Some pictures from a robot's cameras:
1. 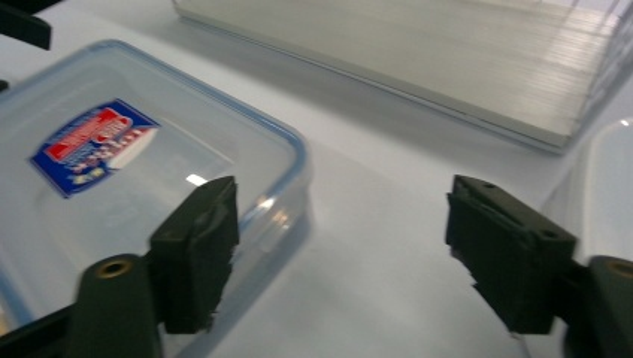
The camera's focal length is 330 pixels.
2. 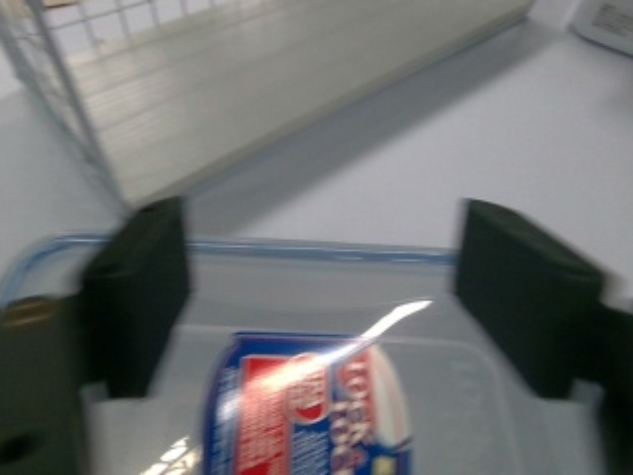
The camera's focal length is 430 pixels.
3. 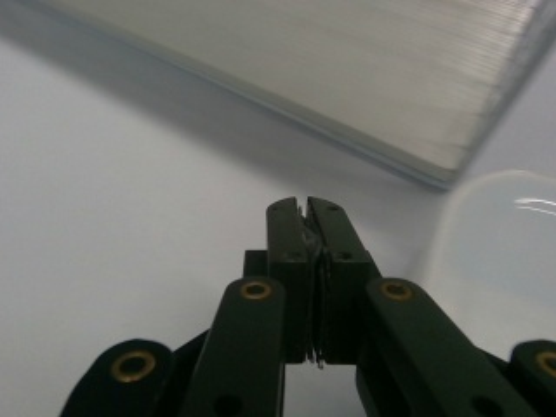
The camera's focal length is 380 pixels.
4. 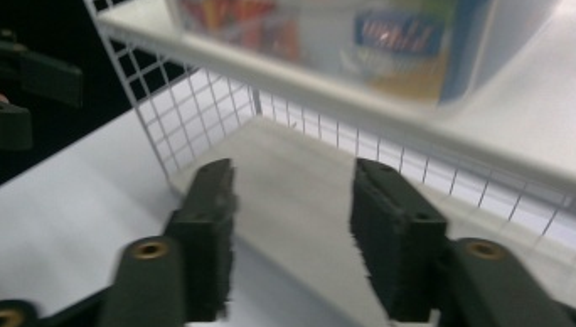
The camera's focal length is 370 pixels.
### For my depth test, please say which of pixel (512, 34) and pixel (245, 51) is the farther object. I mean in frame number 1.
pixel (245, 51)

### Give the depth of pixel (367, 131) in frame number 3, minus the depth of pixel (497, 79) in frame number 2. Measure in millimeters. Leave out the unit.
-144

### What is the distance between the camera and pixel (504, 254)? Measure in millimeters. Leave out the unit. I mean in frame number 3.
178

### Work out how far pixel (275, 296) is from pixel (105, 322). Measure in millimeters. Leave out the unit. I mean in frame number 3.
131

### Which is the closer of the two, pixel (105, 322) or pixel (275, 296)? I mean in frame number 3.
pixel (275, 296)

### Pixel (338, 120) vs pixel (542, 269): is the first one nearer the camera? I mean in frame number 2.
no

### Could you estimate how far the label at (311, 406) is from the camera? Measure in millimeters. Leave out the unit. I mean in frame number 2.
122

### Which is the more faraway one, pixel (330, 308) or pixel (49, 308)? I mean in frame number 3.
pixel (49, 308)

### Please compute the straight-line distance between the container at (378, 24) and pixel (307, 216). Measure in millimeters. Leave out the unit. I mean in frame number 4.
240

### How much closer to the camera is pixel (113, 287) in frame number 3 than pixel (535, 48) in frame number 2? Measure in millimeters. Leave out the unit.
197

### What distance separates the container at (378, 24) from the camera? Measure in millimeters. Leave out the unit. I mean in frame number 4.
135

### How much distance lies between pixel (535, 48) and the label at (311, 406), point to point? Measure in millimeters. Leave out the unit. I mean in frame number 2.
377

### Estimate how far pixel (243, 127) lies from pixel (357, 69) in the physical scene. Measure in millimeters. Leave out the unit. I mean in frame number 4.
333

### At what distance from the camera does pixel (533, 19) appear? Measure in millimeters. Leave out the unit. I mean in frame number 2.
403

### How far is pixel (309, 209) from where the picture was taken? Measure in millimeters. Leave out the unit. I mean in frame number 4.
358

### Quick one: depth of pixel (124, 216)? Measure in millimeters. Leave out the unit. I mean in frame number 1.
186

